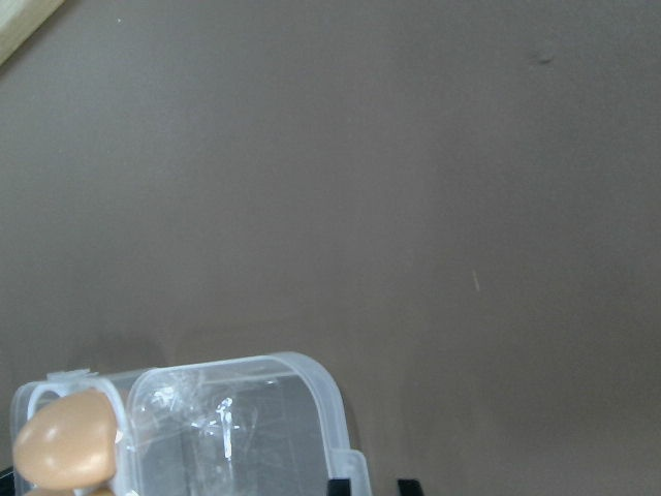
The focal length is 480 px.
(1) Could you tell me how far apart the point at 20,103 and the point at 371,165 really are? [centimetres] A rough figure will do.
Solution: 30 centimetres or so.
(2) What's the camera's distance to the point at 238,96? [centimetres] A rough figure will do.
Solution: 22 centimetres or so.
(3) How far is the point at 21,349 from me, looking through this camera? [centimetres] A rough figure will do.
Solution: I'd estimate 34 centimetres.
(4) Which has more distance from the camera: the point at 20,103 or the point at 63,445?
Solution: The more distant is the point at 20,103.
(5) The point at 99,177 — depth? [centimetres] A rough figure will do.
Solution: Looks like 29 centimetres.
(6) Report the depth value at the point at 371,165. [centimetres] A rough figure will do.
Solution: Approximately 19 centimetres.
